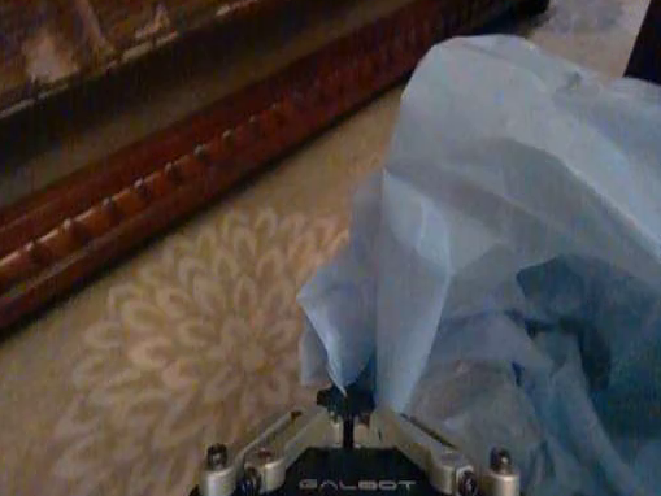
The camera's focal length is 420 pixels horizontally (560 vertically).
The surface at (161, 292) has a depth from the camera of 57.5 cm.
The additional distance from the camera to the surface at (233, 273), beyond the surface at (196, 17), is 20.5 cm.
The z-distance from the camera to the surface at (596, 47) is 103.4 cm.
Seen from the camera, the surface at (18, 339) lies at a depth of 52.4 cm.
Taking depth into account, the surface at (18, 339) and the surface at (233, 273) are 27.5 cm apart.
